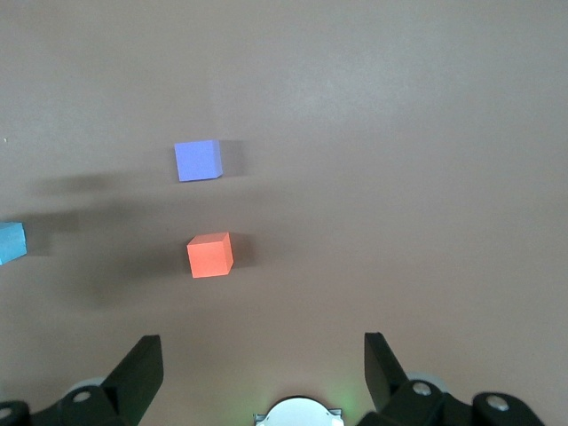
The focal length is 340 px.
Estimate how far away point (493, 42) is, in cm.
54.8
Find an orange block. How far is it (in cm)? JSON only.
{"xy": [210, 256], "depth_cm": 57.7}
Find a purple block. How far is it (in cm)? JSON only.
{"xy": [196, 161], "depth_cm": 54.3}
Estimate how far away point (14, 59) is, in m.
0.564
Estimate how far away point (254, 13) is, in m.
0.543
